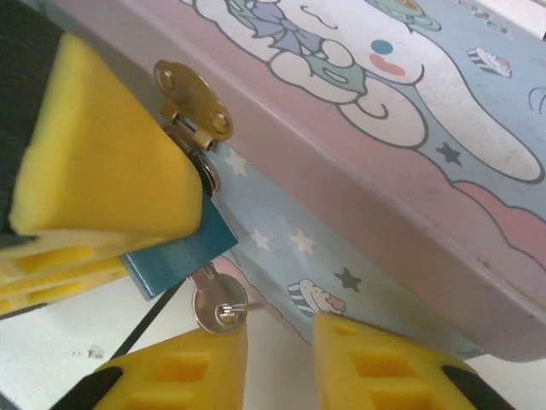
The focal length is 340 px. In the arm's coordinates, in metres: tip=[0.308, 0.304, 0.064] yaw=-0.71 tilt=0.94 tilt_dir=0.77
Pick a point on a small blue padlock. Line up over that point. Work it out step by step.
Small blue padlock: pixel (176, 252)
Spot straight below the gripper: (265, 348)
Error right in the image ≈ -0.026 m
Error up in the image ≈ 0.015 m
Image right, in the arm's axes = (cos(yaw), sin(yaw)) = (cos(-0.71), sin(-0.71)) = (0.758, -0.652)
Image up, in the arm's axes = (-sin(yaw), cos(yaw)) = (0.652, 0.758)
Move = error right * image right + error up * image up = -0.026 * (0.758, -0.652) + 0.015 * (0.652, 0.758) = (-0.010, 0.028) m
Goal = tip + move = (0.308, 0.304) + (-0.010, 0.028) = (0.298, 0.332) m
Length of the move = sqrt((-0.010)^2 + 0.028^2) = 0.030 m
Lined up to begin with (within 0.02 m)? 0.030 >= 0.02, so no
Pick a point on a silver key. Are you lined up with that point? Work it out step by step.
Silver key: pixel (215, 300)
Spot straight below the gripper: (265, 348)
Error right in the image ≈ -0.017 m
Error up in the image ≈ 0.008 m
Image right, in the arm's axes = (cos(yaw), sin(yaw)) = (cos(-0.71), sin(-0.71)) = (0.758, -0.652)
Image up, in the arm's axes = (-sin(yaw), cos(yaw)) = (0.652, 0.758)
Move = error right * image right + error up * image up = -0.017 * (0.758, -0.652) + 0.008 * (0.652, 0.758) = (-0.008, 0.017) m
Goal = tip + move = (0.308, 0.304) + (-0.008, 0.017) = (0.300, 0.321) m
Length of the move = sqrt((-0.008)^2 + 0.017^2) = 0.019 m
Lined up (within 0.02 m)? 0.019 < 0.02, so yes
